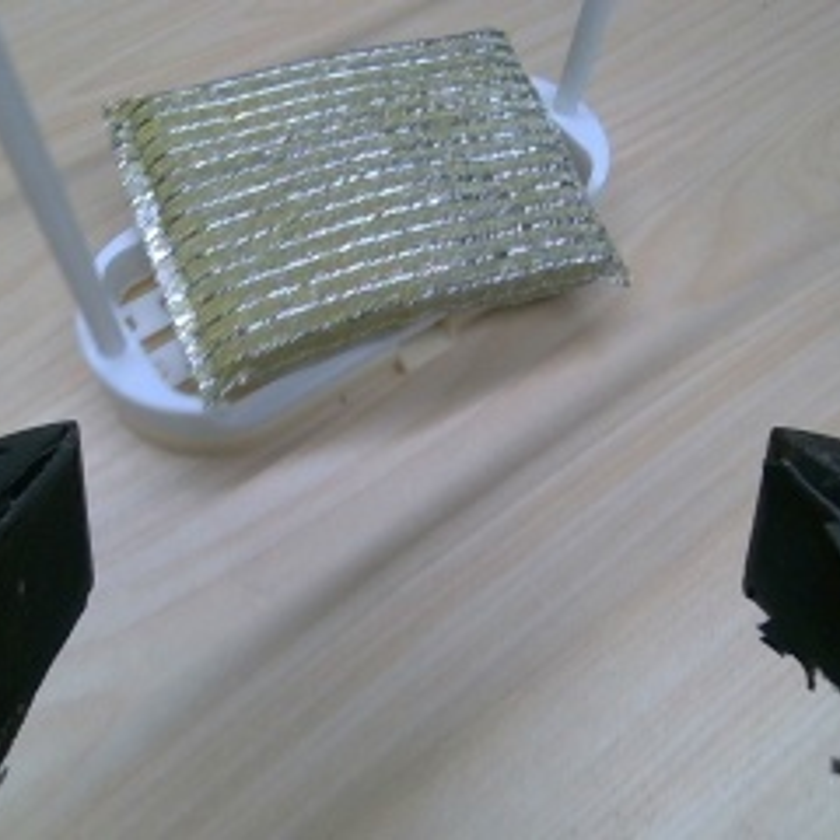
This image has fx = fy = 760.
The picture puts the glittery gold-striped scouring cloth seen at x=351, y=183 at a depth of 7.9 inches.
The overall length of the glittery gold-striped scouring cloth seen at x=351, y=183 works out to 4.7 inches.
